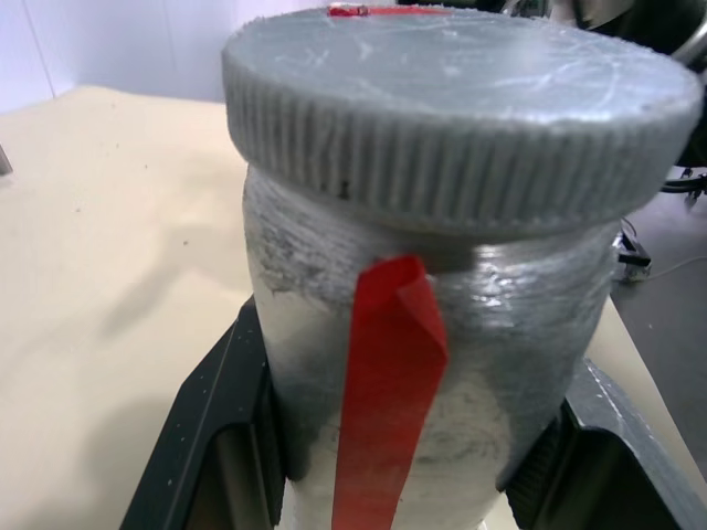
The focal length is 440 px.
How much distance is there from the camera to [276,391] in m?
0.064

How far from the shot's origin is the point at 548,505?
0.065 m

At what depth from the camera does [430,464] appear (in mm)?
59

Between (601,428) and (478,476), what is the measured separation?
1.8cm

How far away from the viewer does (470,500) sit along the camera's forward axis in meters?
0.065

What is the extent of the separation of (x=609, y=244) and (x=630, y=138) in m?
0.015

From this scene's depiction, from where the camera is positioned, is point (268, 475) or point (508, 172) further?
point (268, 475)

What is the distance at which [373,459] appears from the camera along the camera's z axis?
5.8 cm

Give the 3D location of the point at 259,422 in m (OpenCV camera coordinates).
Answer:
(-0.013, 0.021, 0.060)

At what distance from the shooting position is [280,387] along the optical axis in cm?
6.2

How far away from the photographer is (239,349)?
6.7 cm

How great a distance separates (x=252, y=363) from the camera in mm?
65

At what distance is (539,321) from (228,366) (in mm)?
44

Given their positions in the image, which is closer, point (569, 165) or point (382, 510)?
point (569, 165)

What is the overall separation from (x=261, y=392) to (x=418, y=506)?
29 mm

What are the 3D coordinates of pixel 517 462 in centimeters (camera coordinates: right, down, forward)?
(2.4, 2.9, 6.4)
